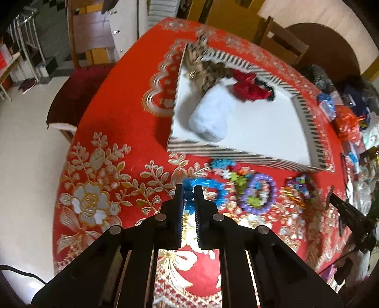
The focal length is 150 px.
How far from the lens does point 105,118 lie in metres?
0.172

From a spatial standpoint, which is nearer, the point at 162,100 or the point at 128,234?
the point at 128,234

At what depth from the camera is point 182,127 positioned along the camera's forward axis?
0.190 m

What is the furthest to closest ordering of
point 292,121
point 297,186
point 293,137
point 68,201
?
point 292,121, point 293,137, point 297,186, point 68,201

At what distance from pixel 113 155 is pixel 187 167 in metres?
0.091

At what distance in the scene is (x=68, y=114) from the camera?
458 mm

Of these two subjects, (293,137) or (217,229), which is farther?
(293,137)

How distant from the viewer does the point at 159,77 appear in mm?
220

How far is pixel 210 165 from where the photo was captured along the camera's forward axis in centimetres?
18.3

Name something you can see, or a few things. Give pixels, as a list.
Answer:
- blue bead bracelet (204, 189)

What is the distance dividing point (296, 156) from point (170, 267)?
289mm

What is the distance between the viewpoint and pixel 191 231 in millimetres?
148

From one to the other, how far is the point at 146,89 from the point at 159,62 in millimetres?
85

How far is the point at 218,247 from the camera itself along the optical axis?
0.065m

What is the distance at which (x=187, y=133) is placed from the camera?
18.8cm

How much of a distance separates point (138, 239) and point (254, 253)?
0.060 meters

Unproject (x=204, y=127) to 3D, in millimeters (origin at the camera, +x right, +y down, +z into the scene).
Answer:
(19, -31, 159)

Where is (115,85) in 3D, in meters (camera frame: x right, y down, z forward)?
(-0.117, -0.112, 0.196)
